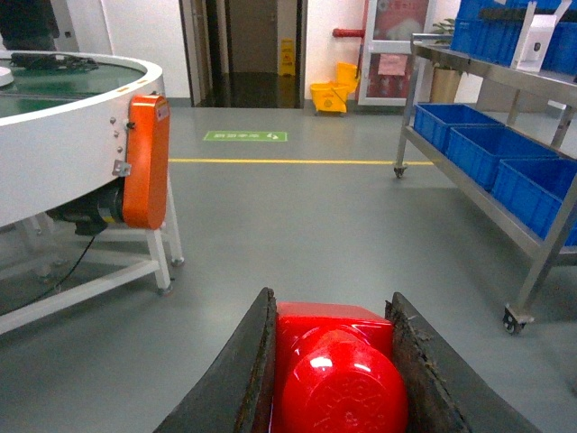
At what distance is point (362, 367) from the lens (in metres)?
0.07

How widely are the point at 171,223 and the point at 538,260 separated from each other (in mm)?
1464

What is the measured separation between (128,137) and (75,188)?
245 mm

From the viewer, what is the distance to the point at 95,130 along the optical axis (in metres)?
1.04

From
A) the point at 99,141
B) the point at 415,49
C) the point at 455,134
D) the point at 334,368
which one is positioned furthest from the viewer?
the point at 415,49

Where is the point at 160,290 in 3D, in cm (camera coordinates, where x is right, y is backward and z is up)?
(-58.2, -157.8, -28.2)

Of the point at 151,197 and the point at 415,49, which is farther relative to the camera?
the point at 415,49

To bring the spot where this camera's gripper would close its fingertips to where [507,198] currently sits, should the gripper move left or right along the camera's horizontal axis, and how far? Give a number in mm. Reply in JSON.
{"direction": "right", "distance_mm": 876}

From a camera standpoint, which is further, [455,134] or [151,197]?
[455,134]

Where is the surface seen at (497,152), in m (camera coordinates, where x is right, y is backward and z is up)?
(1.140, -2.016, 0.411)

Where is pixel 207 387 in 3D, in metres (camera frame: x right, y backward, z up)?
(-0.015, -0.065, -0.029)

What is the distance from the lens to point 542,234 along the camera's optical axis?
1309mm

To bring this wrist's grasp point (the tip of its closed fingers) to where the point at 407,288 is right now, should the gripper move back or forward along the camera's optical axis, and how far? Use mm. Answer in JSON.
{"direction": "forward", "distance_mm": 1549}

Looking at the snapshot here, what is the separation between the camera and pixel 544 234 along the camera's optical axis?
1294 millimetres

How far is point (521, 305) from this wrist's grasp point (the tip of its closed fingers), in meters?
1.54

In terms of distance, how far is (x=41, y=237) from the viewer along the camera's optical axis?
1.57 meters

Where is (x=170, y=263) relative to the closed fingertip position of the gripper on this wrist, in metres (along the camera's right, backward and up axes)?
(-0.609, -1.671, -0.166)

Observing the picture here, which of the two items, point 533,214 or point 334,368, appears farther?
point 533,214

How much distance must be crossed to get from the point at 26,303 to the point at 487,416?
1.85m

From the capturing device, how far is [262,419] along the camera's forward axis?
60mm

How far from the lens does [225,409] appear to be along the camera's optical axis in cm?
6.2

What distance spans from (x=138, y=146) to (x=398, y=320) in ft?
4.03

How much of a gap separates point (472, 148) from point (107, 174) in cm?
157.0

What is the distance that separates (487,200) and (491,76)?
52.9 centimetres

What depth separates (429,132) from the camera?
2.19 meters

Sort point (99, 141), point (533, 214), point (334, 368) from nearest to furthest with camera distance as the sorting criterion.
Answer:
point (334, 368) < point (99, 141) < point (533, 214)

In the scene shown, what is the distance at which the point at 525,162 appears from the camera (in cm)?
158.0
